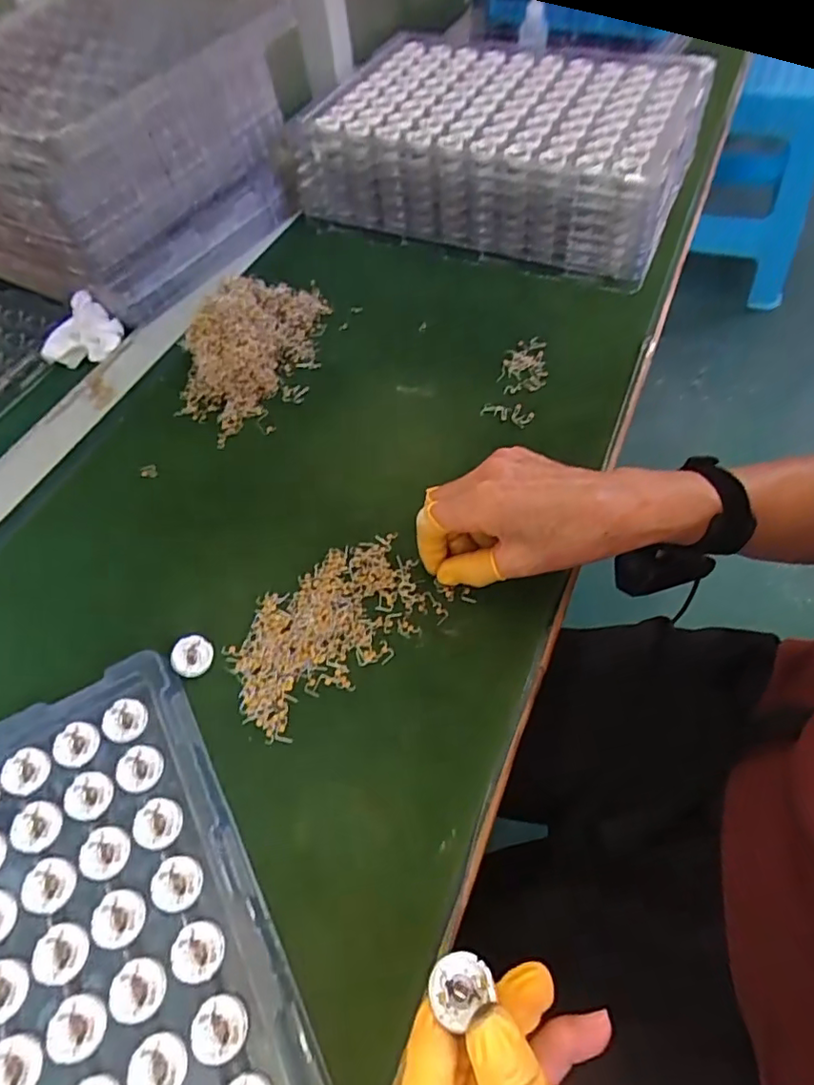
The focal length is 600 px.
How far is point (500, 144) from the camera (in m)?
0.57
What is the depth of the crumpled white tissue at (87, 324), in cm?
54.2
